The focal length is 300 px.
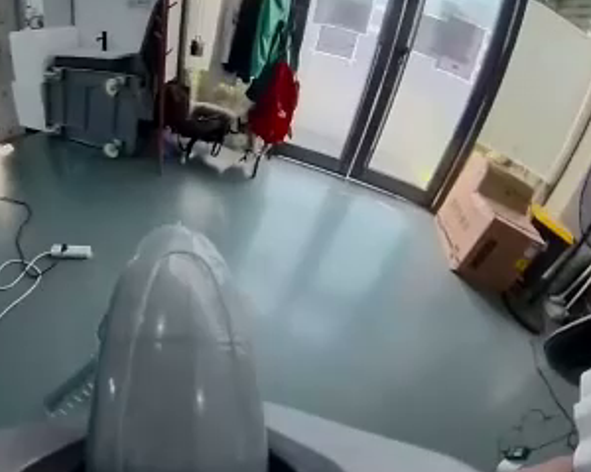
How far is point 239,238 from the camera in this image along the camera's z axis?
5.475 ft

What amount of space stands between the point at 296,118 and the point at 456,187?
1442 millimetres

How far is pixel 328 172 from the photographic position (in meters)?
2.821

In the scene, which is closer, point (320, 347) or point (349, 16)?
point (320, 347)

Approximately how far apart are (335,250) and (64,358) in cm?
153.6

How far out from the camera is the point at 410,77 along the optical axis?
2284 millimetres

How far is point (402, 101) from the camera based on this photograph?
2.385 meters

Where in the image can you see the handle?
(174, 386)

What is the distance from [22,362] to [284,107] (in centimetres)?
220.7

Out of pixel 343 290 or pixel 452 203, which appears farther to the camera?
pixel 452 203

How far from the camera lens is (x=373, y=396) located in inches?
45.18

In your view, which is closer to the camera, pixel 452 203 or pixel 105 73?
pixel 105 73

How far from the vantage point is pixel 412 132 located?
249.8cm

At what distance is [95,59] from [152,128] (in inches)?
29.84

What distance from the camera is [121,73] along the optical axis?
73.99 inches

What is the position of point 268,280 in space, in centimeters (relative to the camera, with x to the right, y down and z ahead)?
(-12.6, 21.9, 148.0)

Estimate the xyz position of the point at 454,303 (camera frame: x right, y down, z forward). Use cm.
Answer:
(97.6, 39.2, 181.6)

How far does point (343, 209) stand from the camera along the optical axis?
7.645 ft
